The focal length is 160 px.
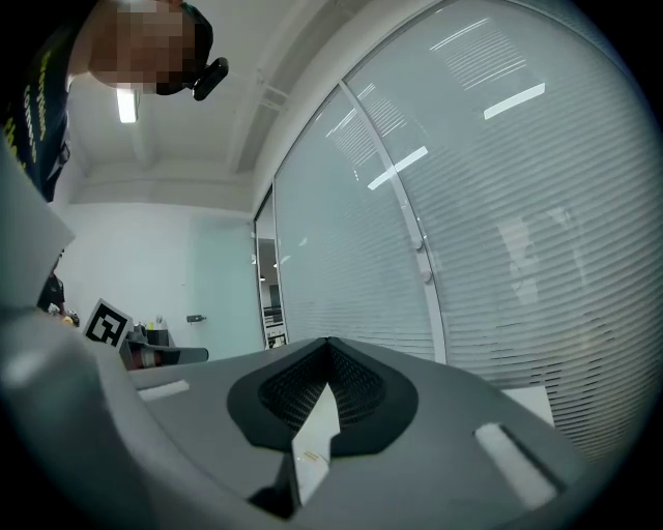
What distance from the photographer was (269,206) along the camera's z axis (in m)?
1.881

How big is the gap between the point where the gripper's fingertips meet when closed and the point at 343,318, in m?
0.635

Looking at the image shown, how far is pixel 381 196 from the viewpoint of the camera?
1.800ft

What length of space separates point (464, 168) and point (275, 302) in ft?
7.475

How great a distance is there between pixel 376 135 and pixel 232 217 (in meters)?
2.190

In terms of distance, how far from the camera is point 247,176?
2404mm

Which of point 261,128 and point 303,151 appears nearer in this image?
point 303,151

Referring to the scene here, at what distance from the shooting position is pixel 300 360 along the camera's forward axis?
0.073m

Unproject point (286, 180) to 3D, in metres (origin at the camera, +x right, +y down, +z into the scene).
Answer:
(-0.374, -0.701, 1.247)

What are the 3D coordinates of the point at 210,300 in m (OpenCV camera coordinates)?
(-1.423, 0.475, 1.587)

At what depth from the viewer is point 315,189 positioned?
89.3 centimetres

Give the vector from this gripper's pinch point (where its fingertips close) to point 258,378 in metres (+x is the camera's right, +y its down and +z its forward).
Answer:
(-0.022, -0.006, -0.055)

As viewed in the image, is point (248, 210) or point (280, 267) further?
point (248, 210)

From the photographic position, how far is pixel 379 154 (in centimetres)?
53.4

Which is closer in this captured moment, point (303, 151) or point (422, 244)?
point (422, 244)

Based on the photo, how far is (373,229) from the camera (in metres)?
0.583

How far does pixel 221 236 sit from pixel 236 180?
113.0 centimetres

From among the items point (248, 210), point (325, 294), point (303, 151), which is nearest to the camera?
point (325, 294)

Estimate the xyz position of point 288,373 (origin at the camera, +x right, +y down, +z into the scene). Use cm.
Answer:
(-1.9, 5.3, 6.4)

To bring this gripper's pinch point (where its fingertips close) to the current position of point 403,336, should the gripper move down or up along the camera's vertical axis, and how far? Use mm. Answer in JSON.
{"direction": "down", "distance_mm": 206}

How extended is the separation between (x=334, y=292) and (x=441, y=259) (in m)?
0.498

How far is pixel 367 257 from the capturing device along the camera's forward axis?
1.986ft

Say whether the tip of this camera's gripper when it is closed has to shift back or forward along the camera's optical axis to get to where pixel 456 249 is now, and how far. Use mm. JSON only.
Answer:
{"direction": "forward", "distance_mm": 250}

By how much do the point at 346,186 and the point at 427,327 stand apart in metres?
0.657

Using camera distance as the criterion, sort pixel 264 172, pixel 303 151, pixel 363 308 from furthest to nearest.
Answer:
pixel 264 172 > pixel 303 151 > pixel 363 308

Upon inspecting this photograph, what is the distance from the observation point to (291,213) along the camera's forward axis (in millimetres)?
1137

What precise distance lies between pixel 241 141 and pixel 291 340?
8.704 feet
